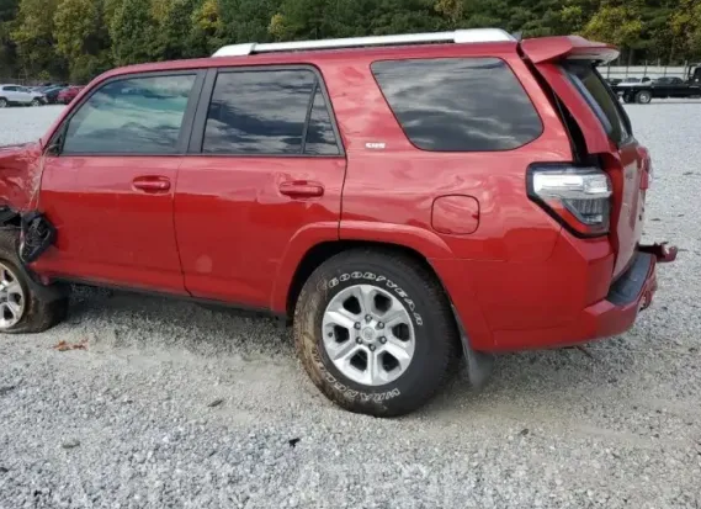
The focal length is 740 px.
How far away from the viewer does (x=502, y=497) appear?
10.2 ft

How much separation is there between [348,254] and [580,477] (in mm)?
1445

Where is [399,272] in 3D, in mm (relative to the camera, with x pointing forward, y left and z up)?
(3508, -232, -87)

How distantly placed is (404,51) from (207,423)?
2.11 meters

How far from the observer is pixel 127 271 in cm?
433

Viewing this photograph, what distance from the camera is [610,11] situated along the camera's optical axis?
54.7 meters

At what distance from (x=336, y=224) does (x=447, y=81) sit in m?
0.87

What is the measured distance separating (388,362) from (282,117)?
54.6 inches

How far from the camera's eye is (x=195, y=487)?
3137 millimetres

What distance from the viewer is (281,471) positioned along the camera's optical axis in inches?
129

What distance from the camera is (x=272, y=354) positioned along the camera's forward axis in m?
4.60

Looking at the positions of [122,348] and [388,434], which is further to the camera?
[122,348]

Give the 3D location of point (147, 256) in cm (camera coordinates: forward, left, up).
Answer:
(422, 118, -1)

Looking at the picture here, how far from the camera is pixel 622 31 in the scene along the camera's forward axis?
54578 millimetres

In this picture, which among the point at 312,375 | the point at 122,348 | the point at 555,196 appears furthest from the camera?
the point at 122,348

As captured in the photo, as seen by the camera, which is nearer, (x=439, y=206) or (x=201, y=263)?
(x=439, y=206)

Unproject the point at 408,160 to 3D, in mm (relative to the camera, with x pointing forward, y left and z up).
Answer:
(3478, -272, 442)

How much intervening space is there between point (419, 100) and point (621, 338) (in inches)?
89.8

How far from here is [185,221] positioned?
4.00 metres

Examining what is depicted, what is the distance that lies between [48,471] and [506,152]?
2.48m

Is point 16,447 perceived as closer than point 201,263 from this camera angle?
Yes

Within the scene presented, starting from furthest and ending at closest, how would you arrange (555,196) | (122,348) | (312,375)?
(122,348) > (312,375) > (555,196)

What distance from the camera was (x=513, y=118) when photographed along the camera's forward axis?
3.37 meters
